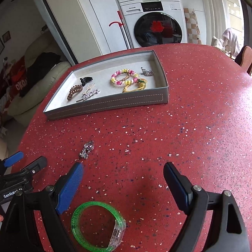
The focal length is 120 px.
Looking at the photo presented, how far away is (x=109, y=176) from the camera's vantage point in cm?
15.4

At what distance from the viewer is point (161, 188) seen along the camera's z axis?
128 mm

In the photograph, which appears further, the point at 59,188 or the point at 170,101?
the point at 170,101

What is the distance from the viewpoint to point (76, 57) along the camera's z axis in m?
0.948

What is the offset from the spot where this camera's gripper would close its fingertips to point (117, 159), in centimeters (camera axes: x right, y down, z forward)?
(-1.0, 0.4, 4.0)

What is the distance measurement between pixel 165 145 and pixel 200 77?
0.203m

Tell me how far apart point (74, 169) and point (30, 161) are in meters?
0.228

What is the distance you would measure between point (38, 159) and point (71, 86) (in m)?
0.286

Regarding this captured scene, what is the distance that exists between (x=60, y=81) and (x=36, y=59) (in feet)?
3.580

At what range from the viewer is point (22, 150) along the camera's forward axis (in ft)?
0.827

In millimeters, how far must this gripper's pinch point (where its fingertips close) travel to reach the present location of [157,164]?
49

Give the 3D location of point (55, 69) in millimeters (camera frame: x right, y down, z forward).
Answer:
(-647, -537, 875)

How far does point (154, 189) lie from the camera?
0.422 ft

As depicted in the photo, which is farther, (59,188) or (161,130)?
(161,130)

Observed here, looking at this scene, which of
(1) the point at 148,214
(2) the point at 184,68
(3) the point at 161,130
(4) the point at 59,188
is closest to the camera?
(4) the point at 59,188

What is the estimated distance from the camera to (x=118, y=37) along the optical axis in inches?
39.96

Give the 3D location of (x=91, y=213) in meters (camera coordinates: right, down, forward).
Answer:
(-0.046, 0.118, 0.125)

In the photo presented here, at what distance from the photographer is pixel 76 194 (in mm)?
146

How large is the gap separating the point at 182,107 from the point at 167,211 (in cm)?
16.6

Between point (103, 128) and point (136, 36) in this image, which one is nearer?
point (103, 128)

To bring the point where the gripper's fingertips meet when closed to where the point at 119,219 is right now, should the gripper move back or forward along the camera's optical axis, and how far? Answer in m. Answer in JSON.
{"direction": "back", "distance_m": 0.024}

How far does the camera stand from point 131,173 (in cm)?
14.9

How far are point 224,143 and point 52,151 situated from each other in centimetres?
31.5

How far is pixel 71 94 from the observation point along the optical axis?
0.282 meters

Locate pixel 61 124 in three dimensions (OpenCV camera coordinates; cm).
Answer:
(-15.3, -0.5, 25.4)

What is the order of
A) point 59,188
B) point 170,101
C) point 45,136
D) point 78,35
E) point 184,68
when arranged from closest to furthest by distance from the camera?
1. point 59,188
2. point 170,101
3. point 45,136
4. point 184,68
5. point 78,35

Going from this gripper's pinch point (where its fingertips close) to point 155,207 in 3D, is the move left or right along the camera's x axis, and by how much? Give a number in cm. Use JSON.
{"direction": "right", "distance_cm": 3.8}
